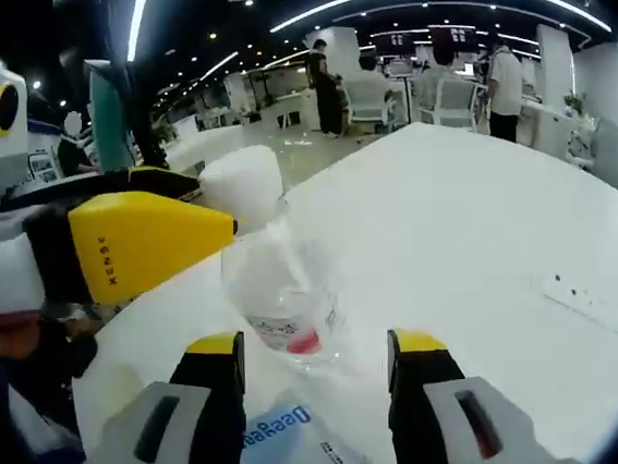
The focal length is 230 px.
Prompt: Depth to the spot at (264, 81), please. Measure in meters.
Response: 4.363 meters

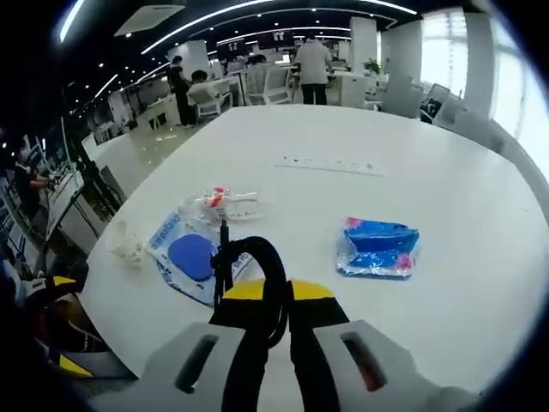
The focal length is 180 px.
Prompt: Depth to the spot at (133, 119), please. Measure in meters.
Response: 3.809 meters

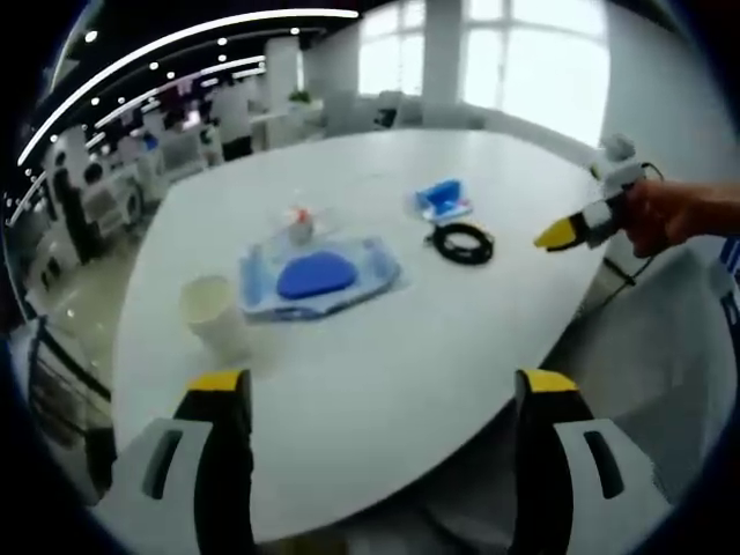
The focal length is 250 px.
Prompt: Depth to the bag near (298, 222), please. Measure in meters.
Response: 0.363 meters

